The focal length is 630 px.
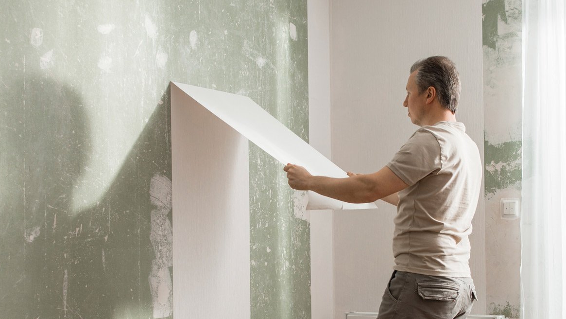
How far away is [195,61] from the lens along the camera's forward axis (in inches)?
98.6

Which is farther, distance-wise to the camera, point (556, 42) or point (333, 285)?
point (333, 285)

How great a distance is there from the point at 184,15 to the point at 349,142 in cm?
141

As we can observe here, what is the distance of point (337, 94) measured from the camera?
141 inches

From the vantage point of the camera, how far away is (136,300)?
7.19ft

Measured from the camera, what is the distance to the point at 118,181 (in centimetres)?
214

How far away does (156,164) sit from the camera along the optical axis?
229 cm

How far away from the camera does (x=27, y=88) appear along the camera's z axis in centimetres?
182

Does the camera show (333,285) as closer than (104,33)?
No

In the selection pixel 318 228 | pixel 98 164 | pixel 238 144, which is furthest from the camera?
pixel 318 228

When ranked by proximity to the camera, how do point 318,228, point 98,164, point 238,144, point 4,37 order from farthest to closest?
point 318,228
point 238,144
point 98,164
point 4,37

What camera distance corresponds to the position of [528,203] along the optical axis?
3.03m

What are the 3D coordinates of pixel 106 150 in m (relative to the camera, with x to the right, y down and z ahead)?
(-0.59, -0.03, 2.10)

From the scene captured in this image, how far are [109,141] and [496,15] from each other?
2.10 m

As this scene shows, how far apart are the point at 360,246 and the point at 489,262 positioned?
687 mm

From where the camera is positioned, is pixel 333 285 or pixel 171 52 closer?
pixel 171 52

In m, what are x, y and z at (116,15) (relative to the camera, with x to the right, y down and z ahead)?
(-0.57, -0.50, 2.15)

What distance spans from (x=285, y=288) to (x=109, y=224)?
1.19m

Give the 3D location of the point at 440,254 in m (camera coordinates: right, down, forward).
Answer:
(0.50, 0.30, 1.98)

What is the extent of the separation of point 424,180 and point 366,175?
189mm

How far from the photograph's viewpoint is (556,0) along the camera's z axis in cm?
297

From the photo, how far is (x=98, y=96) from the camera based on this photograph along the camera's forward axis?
2071 mm

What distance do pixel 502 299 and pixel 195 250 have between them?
163cm
